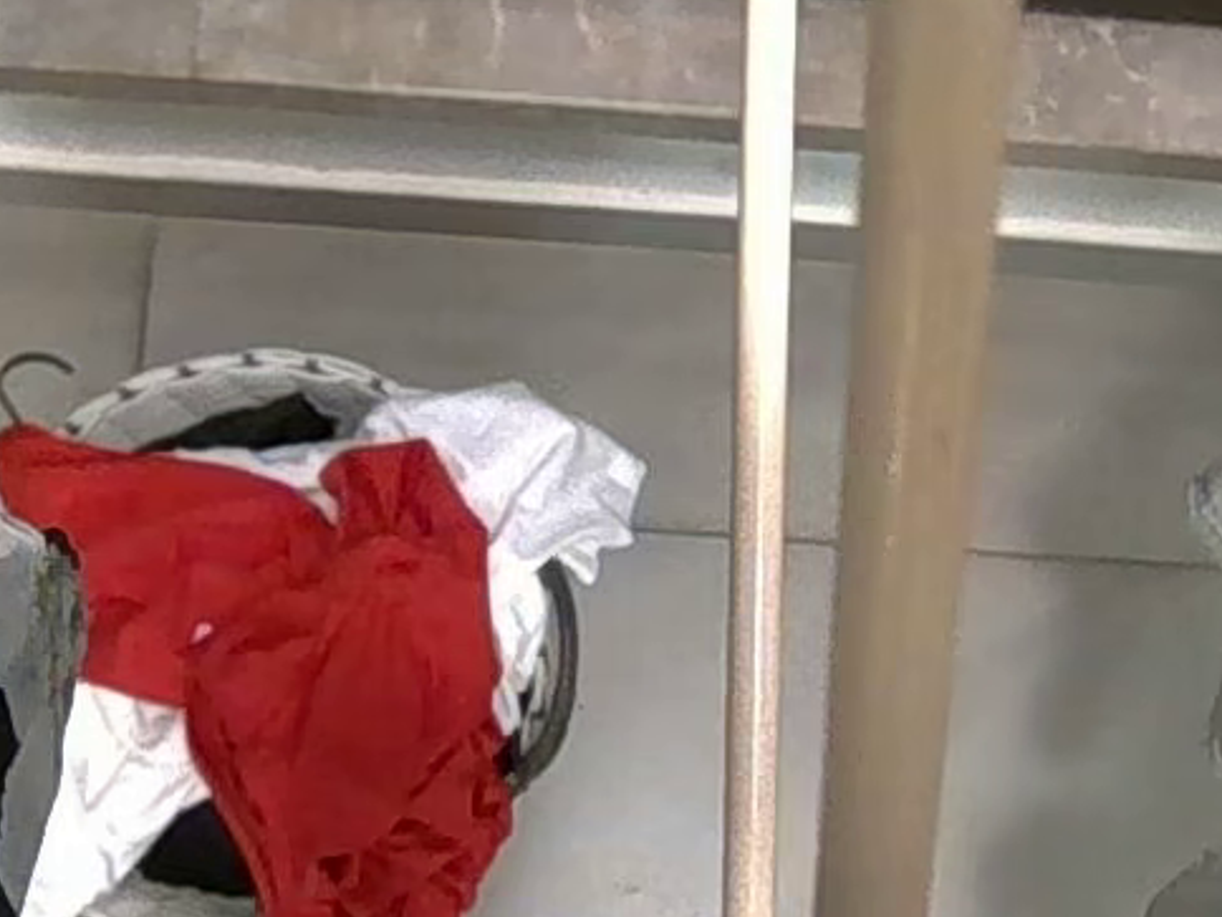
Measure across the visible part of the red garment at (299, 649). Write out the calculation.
True span ≈ 19.2 cm
Opposite edges: (187, 718), (487, 536)
Apparent span = √((487 − 187)² + (718 − 536)²) = 351 px
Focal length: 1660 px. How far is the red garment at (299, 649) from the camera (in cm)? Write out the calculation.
Depth = focal length × true span ÷ apparent span = 1660 × 19.2 ÷ 351 = 90.8 cm
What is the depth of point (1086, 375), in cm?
131.5
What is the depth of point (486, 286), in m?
1.306
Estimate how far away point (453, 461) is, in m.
0.940
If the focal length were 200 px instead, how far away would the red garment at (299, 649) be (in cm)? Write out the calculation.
Depth = focal length × true span ÷ apparent span = 200 × 19.2 ÷ 351 = 10.9 cm
